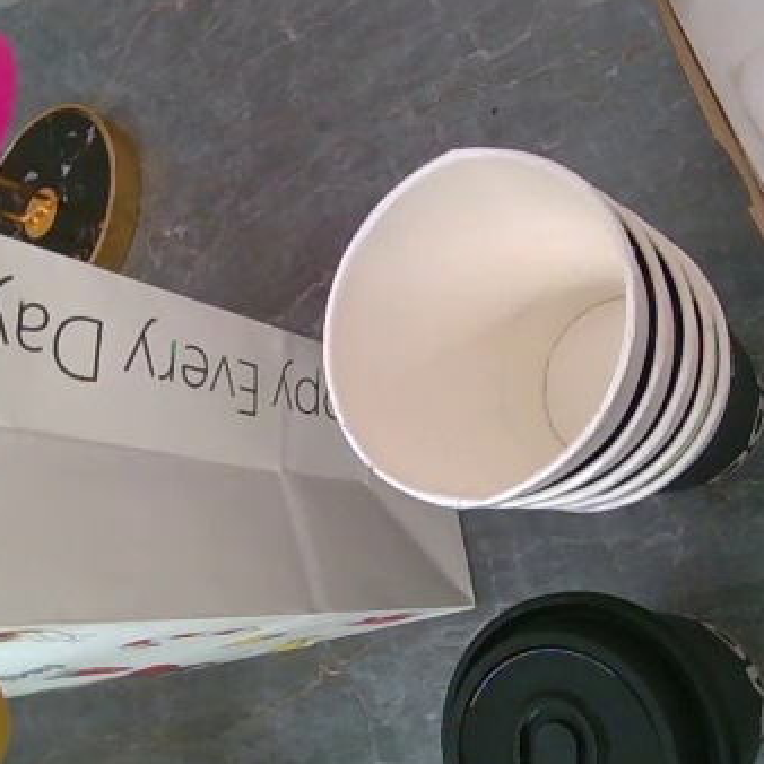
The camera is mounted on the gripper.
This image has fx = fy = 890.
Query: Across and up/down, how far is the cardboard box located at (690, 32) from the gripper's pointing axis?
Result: 96 millimetres right and 45 millimetres up
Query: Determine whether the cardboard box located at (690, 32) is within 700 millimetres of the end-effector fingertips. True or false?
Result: true
